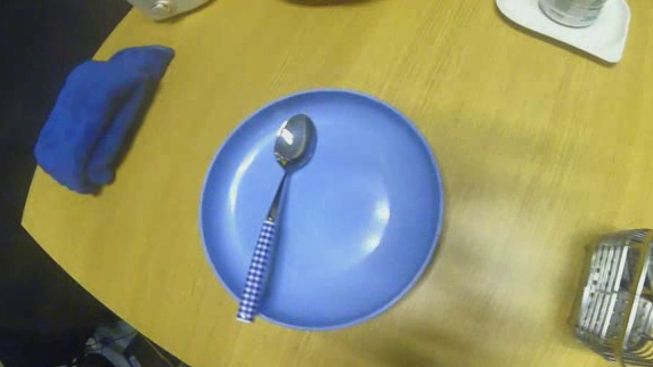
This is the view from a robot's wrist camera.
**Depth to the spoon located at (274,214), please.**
31.1 cm

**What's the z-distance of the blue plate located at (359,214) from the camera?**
29.5 cm

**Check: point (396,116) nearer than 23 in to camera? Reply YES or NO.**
YES

